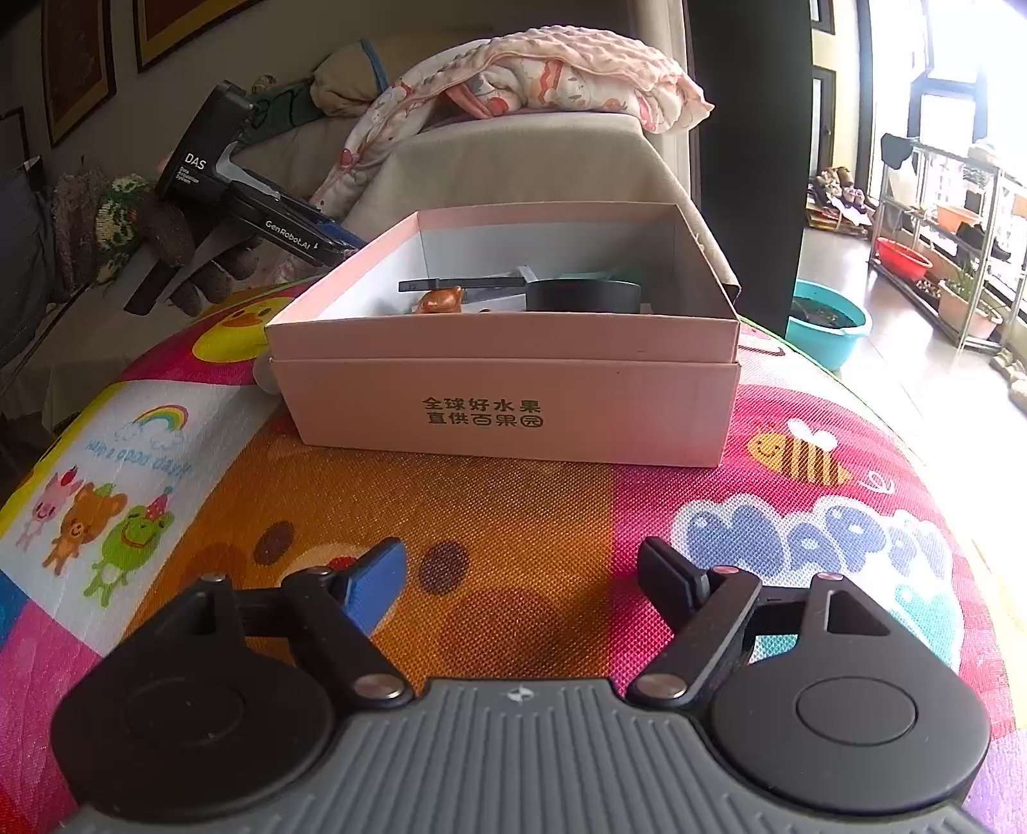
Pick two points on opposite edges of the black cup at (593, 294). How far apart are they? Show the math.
Actual size ≈ 4.7 cm
Edge pixels: (525, 293), (640, 296)
Size in the image = √((640 − 525)² + (296 − 293)²) = 115 px
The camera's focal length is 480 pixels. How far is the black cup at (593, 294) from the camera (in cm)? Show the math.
Distance from the camera = focal length × actual size ÷ size in the image = 480 × 4.7 ÷ 115 = 19.6 cm
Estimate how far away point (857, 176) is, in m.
2.453
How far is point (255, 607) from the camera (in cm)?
7.7
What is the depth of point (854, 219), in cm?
226.6
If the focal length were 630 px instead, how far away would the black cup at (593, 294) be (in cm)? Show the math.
Distance from the camera = focal length × actual size ÷ size in the image = 630 × 4.7 ÷ 115 = 25.7 cm
